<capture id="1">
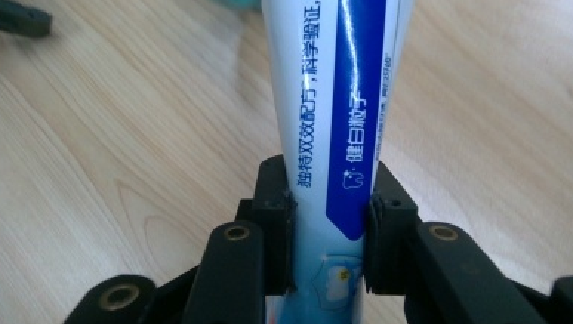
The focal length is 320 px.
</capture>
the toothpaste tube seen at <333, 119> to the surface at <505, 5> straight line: 21 cm
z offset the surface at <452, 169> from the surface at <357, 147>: 11 cm
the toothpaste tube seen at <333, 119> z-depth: 7 cm
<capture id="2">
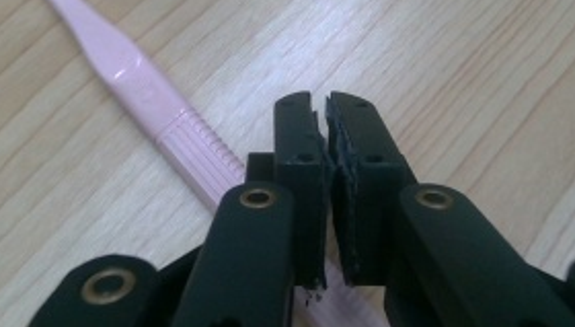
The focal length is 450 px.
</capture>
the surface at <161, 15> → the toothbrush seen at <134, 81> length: 2 cm
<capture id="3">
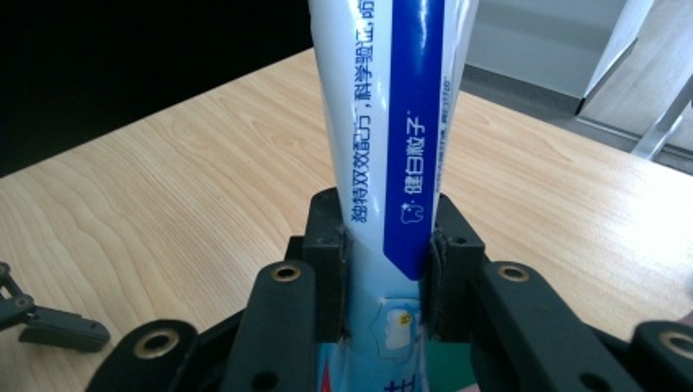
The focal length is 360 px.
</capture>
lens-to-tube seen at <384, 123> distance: 7 cm
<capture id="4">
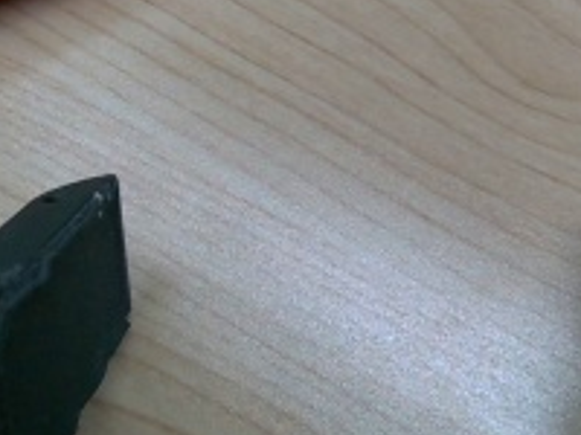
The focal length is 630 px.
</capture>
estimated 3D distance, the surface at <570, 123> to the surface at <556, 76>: 1 cm
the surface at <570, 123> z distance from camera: 11 cm
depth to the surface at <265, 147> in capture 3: 35 cm
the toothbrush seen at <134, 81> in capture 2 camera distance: 12 cm
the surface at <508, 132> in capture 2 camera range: 12 cm
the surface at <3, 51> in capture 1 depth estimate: 23 cm
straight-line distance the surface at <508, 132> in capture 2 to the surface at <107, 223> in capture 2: 11 cm
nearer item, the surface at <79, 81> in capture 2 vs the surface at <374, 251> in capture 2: the surface at <374, 251> in capture 2
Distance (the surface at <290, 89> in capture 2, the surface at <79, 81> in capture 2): 6 cm
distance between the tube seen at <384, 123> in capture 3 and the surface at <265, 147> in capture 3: 30 cm
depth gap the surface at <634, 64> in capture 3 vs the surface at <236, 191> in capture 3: 134 cm
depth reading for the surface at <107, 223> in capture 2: 11 cm
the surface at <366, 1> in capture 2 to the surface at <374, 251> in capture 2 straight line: 8 cm
